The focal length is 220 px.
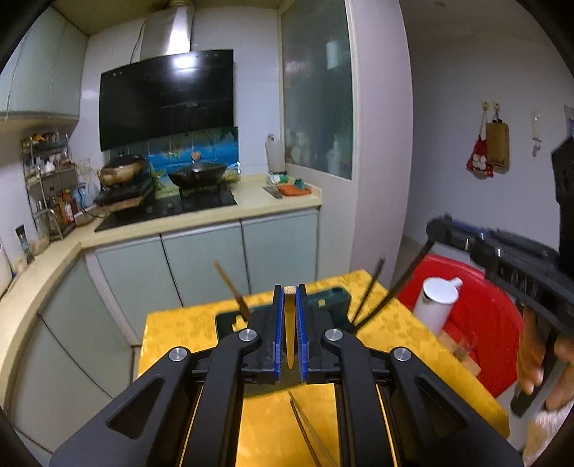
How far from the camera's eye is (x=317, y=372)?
2.47 inches

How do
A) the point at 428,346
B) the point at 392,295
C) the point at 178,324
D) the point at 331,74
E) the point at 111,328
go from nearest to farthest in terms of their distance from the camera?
the point at 392,295 → the point at 428,346 → the point at 178,324 → the point at 331,74 → the point at 111,328

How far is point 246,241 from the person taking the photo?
39.10 inches

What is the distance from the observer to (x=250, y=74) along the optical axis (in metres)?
1.131

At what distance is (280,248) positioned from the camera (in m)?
1.072

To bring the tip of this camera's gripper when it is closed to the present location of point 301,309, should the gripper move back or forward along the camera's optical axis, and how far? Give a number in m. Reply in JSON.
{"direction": "back", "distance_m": 0.034}

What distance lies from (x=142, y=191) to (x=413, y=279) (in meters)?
1.266

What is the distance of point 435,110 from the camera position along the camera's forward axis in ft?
4.628

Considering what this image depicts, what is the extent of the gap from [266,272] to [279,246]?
0.492 ft

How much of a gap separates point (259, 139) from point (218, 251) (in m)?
0.816

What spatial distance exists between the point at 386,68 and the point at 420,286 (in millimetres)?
868

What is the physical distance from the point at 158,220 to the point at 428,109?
2.269m

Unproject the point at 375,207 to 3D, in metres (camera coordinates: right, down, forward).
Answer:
(0.357, -0.127, 0.836)

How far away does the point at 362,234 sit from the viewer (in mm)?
867

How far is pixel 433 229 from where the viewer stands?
14.3 centimetres

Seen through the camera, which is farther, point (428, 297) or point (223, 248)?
point (223, 248)

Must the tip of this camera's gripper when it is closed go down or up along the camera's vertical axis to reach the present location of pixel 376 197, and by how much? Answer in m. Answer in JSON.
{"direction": "up", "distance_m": 0.199}

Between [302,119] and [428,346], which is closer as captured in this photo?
[428,346]

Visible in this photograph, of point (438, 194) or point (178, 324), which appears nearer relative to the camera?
point (178, 324)

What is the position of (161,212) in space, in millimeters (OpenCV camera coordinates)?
(-584, -123, 915)

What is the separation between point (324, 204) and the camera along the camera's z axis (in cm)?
101.7

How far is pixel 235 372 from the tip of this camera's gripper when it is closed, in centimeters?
7.4

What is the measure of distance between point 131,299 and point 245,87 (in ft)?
4.603

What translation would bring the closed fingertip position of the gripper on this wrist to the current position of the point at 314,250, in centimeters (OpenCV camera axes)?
(14.8, 3.0, 103.0)

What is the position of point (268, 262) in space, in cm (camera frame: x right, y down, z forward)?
(-8.6, 11.6, 108.4)

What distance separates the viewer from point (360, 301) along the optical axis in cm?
54.4

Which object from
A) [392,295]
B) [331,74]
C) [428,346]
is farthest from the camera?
[331,74]
